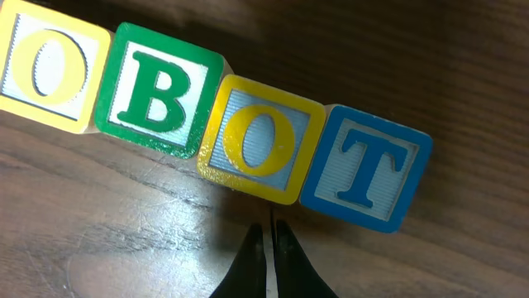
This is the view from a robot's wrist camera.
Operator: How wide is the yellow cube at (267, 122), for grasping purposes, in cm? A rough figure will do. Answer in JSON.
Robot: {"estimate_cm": 3}
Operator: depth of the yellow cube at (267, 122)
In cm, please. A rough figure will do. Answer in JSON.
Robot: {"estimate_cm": 7}
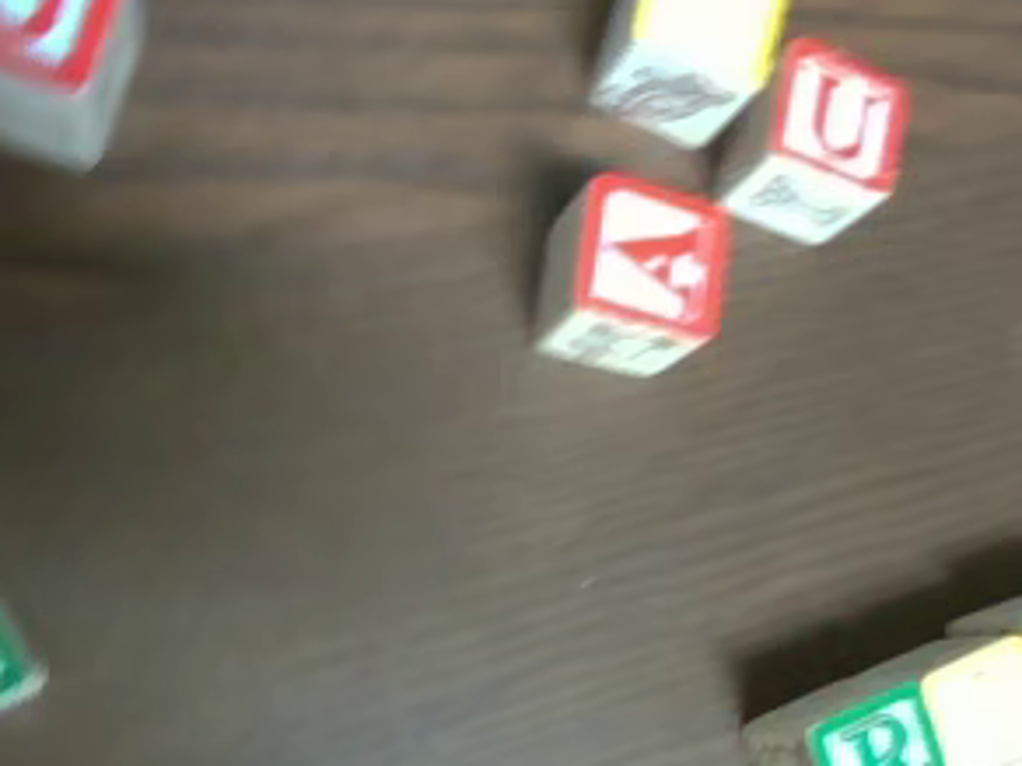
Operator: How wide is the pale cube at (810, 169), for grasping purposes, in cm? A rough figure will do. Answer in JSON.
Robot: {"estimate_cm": 4}
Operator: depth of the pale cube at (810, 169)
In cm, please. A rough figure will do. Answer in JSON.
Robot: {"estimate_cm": 25}
